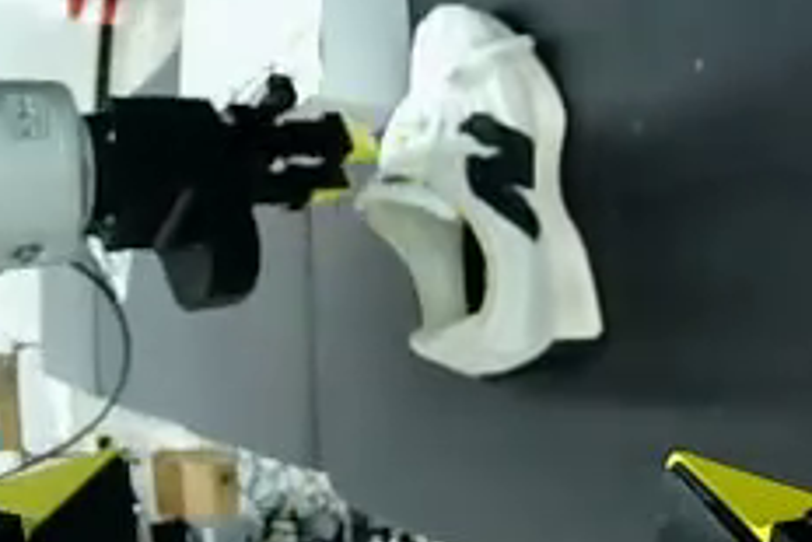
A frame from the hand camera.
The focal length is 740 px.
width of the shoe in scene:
0.14 metres
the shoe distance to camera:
0.50 metres
